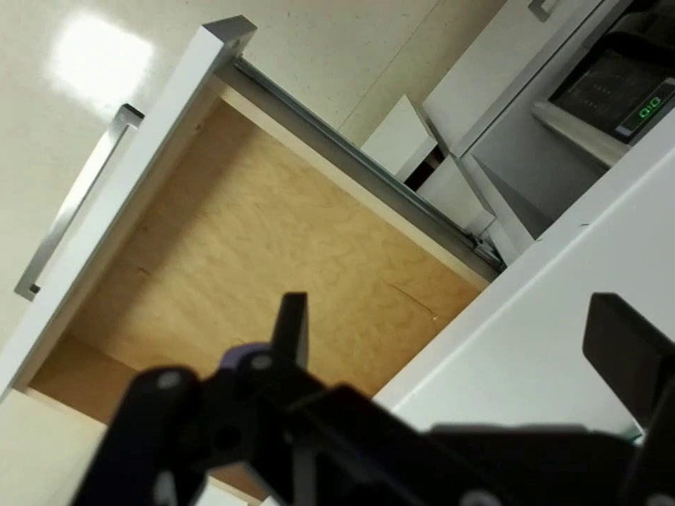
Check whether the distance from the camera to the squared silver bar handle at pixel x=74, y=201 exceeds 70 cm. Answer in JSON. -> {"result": false}
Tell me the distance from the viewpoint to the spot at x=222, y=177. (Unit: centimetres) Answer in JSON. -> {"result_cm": 53.5}
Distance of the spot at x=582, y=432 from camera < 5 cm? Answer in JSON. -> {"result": false}
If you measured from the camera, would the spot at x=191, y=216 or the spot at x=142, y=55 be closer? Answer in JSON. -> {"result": "spot at x=191, y=216"}
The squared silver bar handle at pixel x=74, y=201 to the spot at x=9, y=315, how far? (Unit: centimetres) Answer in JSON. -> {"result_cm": 110.6}
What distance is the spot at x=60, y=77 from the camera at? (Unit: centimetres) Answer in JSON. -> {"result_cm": 109.7}
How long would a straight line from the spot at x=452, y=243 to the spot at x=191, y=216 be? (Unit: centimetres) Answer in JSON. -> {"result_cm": 27.5}
